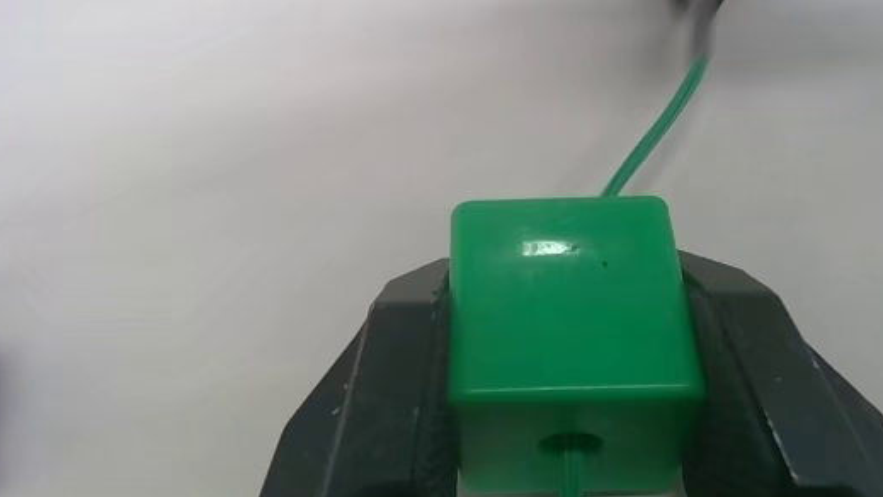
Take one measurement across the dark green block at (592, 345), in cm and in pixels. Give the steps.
Real size: about 2.7 cm
Opposite edges: (450, 345), (693, 345)
Size in the image = 693 - 450 = 243 px
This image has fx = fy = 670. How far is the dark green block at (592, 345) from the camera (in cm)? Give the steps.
Depth = focal length * real size / size in the image = 670 * 2.7 / 243 = 7.4 cm
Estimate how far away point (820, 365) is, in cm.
6.6
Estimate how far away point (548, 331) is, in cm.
7.5
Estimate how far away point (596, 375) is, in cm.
7.2
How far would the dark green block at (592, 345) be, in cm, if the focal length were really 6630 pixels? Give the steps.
Depth = focal length * real size / size in the image = 6630 * 2.7 / 243 = 73.7 cm
